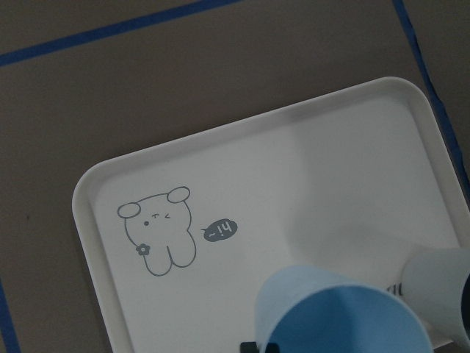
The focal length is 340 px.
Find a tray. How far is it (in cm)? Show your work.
Position in the image: (242, 184)
Edges: (92, 280), (455, 171)
Size in pixels = √((455 − 92)² + (280 − 171)²) = 379 px
True size ≈ 31.2 cm
Depth = focal length × true size ÷ size in pixels = 340 × 31.2 ÷ 379 = 28.0 cm
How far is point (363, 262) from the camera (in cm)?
28.7
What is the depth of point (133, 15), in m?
0.296
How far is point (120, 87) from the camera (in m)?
0.289
